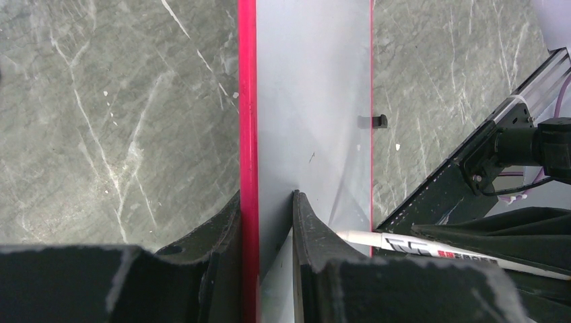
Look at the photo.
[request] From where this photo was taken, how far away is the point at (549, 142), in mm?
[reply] approximately 405 mm
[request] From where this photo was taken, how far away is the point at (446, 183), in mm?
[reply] approximately 459 mm
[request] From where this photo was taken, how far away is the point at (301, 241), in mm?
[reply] approximately 87 mm
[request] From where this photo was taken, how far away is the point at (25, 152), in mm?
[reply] approximately 254 mm
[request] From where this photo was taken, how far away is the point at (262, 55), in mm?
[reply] approximately 116 mm
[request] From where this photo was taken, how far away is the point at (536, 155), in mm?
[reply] approximately 438 mm
